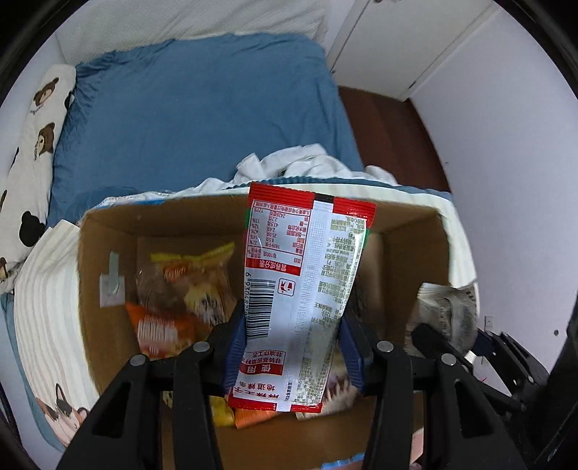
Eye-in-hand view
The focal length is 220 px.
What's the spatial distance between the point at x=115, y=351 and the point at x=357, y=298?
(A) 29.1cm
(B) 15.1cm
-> A
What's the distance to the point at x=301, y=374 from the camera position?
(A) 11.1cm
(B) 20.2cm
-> A
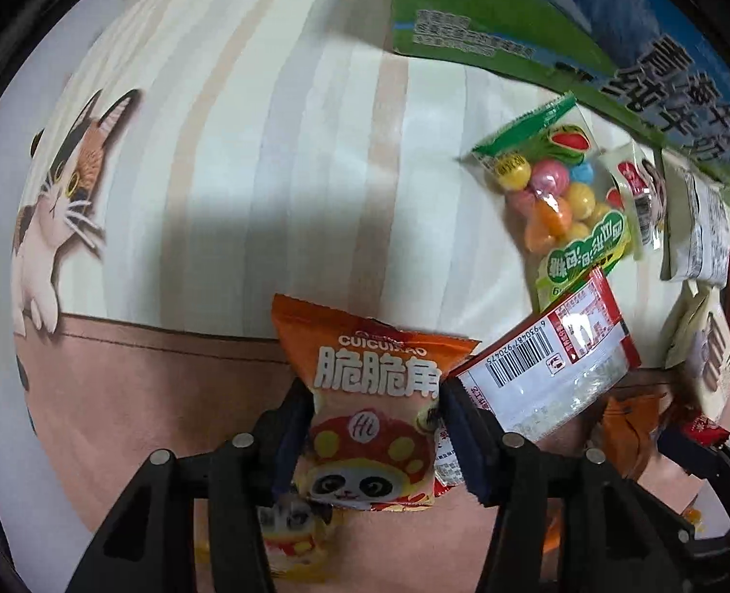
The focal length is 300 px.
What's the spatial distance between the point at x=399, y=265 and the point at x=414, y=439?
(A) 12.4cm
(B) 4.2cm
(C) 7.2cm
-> C
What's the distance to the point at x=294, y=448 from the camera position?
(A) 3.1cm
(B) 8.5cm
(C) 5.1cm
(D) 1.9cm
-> B
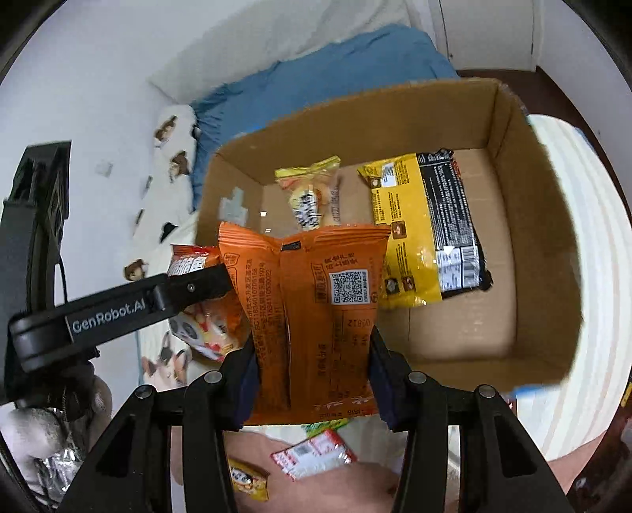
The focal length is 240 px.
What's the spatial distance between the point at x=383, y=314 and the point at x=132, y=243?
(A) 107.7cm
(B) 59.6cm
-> A
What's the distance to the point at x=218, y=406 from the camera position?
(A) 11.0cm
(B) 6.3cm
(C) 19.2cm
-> B
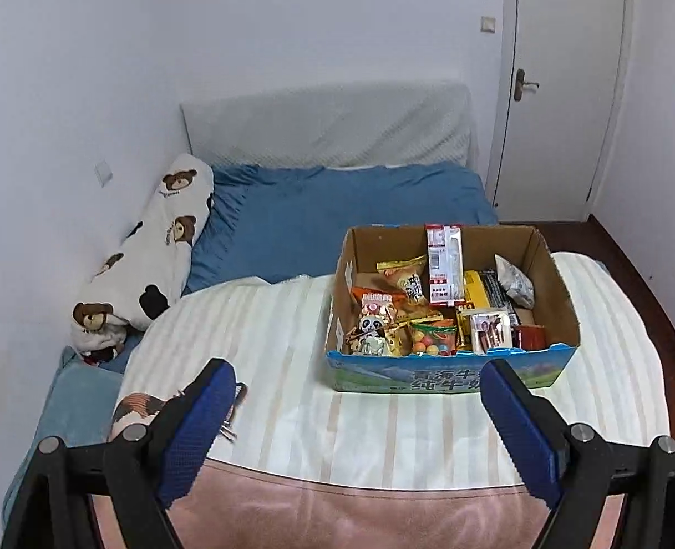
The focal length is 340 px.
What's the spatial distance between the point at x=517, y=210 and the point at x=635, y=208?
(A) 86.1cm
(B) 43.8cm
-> A
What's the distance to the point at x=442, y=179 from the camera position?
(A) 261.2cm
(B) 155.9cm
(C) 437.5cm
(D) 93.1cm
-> B
